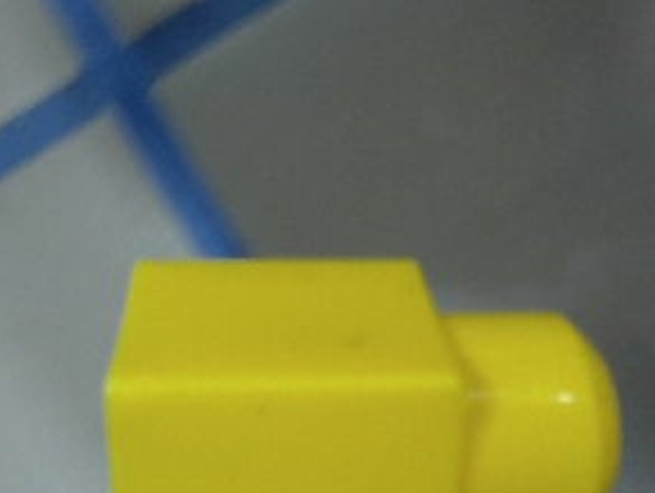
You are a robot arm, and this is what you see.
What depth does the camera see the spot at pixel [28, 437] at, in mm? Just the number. 272
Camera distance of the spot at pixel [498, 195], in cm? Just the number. 24
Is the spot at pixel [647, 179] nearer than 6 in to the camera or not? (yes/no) No
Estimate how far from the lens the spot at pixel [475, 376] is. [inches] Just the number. 5
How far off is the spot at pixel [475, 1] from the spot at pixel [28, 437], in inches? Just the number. 6
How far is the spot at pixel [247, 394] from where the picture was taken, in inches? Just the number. 5
